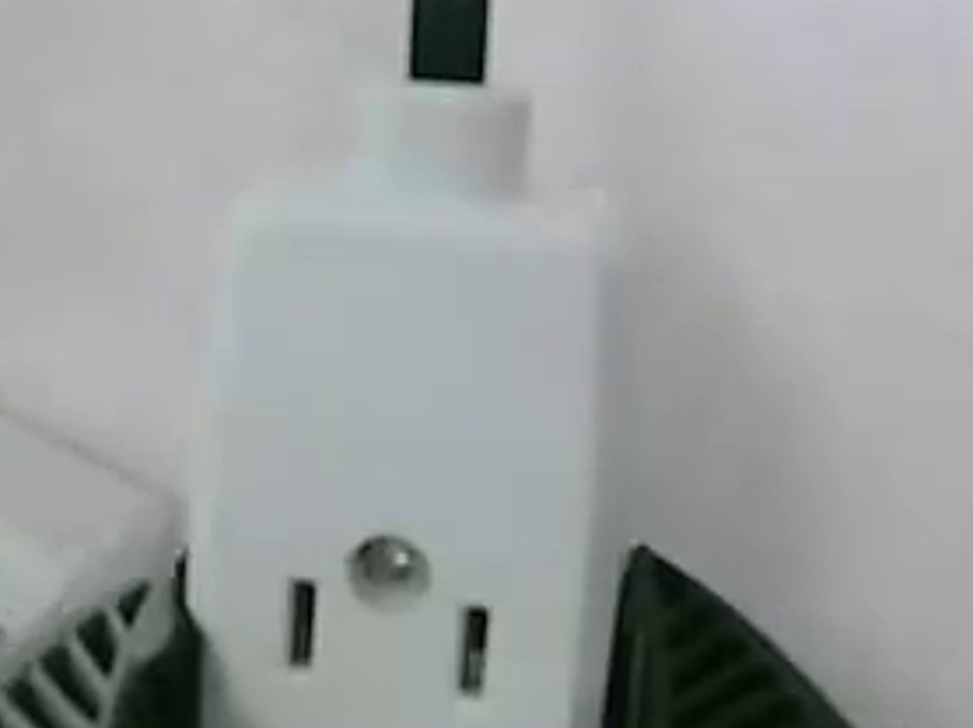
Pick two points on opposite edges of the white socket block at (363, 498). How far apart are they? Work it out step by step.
Real size ≈ 2.8 cm
Endpoints: (194, 498), (607, 498)
Size in pixels = 607 - 194 = 413 px
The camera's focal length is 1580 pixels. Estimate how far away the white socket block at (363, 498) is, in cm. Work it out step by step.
Distance from the camera = focal length · real size / size in pixels = 1580 · 2.8 / 413 = 10.7 cm
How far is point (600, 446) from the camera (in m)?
0.102
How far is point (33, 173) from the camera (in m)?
0.142
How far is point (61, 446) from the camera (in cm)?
14.9
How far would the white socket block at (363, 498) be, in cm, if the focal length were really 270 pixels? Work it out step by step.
Distance from the camera = focal length · real size / size in pixels = 270 · 2.8 / 413 = 1.8 cm
